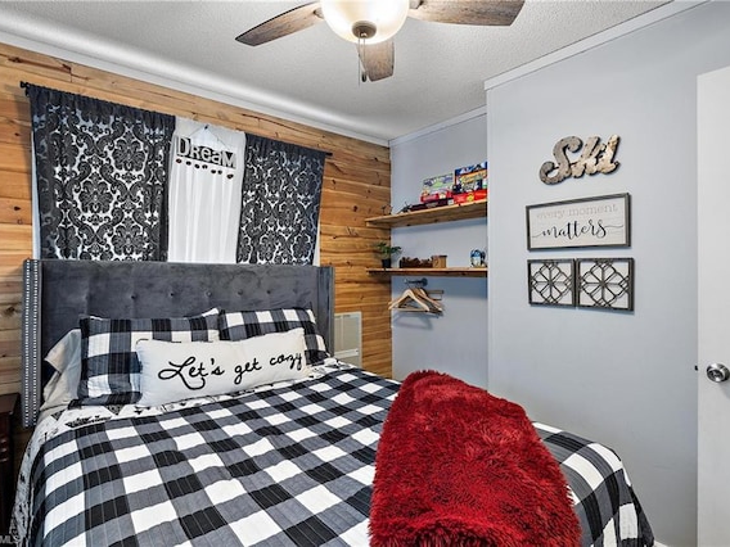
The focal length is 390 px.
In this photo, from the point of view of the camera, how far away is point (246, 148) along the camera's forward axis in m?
2.76

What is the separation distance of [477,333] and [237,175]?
2134 millimetres

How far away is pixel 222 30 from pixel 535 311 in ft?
7.47

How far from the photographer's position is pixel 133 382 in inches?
75.9

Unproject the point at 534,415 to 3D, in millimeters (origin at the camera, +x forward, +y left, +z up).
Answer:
(2259, -1002, -840)

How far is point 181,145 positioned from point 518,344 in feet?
8.14

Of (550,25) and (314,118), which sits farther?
(314,118)

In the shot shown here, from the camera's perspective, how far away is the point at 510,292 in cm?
238

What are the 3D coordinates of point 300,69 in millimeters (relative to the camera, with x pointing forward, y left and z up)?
(2383, 394, 1248)

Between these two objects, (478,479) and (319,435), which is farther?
(319,435)

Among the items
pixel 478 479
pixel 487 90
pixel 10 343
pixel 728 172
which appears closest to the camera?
pixel 478 479

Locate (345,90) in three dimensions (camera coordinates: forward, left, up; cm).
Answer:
(265, 13, 125)

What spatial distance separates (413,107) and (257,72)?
3.76ft

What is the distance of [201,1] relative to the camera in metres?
1.78

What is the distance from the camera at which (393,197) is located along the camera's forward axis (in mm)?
3722

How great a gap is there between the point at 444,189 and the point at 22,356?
2868 millimetres

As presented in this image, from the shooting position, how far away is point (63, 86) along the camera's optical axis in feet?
7.16

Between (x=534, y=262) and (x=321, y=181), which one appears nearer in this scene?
(x=534, y=262)

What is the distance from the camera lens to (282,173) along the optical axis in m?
2.92

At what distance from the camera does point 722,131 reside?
4.73 feet

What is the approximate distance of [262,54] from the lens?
87.1 inches

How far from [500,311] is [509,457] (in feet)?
4.80

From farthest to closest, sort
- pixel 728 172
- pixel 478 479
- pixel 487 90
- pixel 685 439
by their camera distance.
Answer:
1. pixel 487 90
2. pixel 685 439
3. pixel 728 172
4. pixel 478 479
